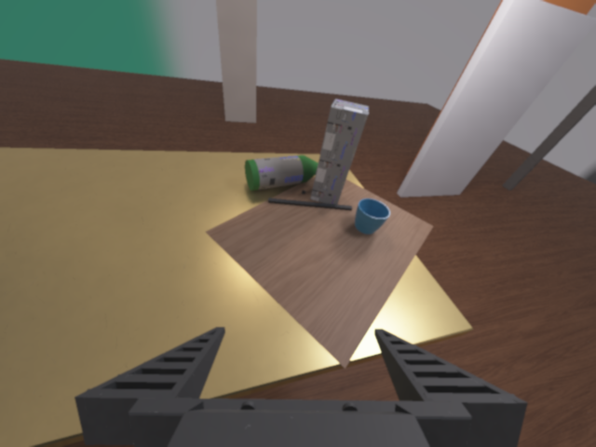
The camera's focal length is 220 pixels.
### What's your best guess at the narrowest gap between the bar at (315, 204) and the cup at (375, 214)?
~3 cm

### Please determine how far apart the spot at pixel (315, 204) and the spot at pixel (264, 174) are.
~13 cm

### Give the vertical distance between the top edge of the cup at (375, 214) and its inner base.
~5 cm

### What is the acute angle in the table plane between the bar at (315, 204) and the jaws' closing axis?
~2 degrees

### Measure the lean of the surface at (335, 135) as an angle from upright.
~0 degrees

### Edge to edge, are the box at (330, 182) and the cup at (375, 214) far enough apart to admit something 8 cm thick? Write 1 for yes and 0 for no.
0

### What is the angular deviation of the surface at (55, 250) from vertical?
~90 degrees

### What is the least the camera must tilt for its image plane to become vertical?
~43 degrees

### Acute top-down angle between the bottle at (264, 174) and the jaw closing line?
~26 degrees

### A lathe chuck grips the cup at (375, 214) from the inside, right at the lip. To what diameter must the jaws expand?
~6 cm

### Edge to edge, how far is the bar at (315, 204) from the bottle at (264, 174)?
~3 cm

